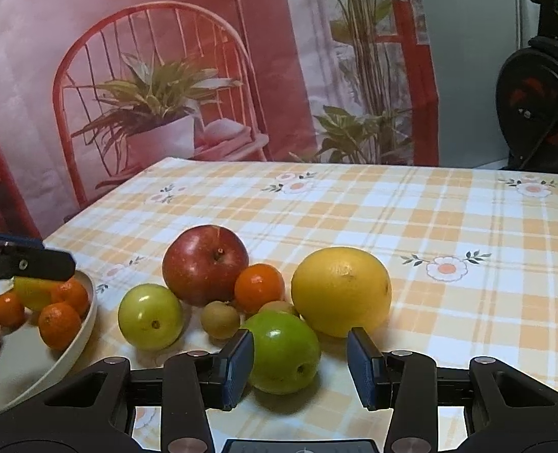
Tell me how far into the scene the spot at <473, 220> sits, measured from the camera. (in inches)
11.9in
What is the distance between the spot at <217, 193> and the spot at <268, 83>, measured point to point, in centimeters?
39.2cm
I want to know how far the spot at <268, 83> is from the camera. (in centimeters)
77.0cm
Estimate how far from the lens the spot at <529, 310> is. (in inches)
7.9in
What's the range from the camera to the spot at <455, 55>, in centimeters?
119.4cm
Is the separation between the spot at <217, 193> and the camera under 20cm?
No
